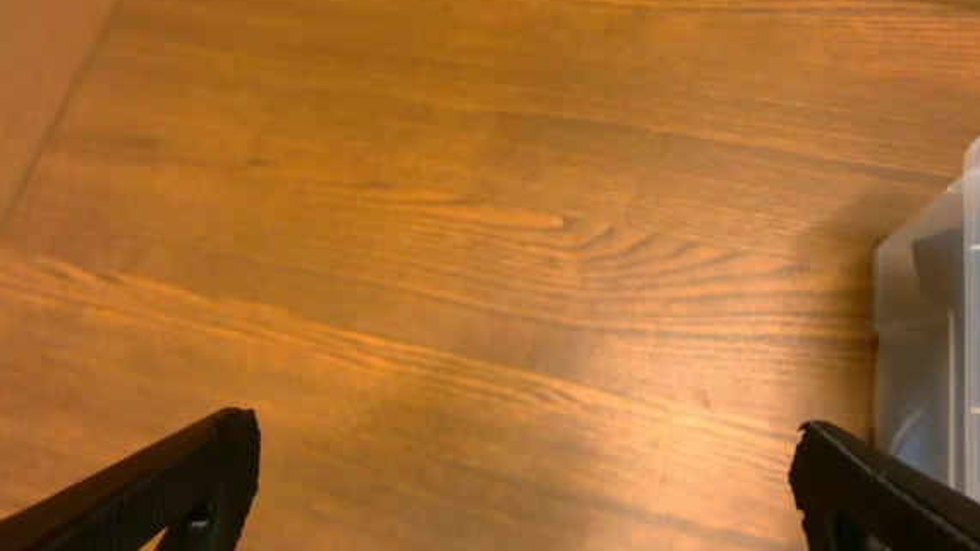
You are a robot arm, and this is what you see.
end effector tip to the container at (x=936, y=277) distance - 32.7cm
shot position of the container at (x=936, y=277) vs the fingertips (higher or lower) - higher
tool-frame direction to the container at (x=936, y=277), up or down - down
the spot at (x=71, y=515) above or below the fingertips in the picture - below
